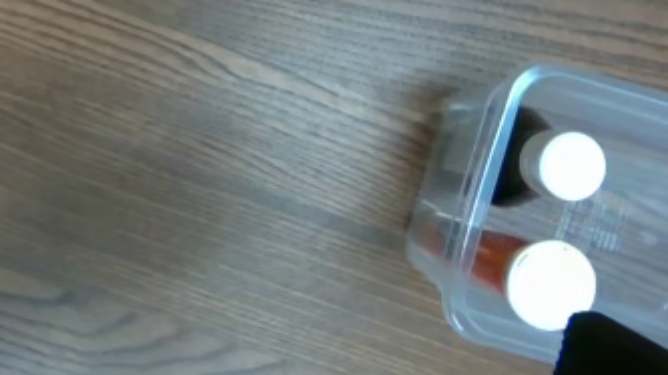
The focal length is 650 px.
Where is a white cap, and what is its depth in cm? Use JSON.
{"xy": [552, 273], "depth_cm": 27.3}
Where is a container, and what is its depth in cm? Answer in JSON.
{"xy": [650, 229], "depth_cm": 40.2}
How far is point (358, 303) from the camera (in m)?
0.387
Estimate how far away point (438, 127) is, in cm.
39.1
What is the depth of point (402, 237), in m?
0.389
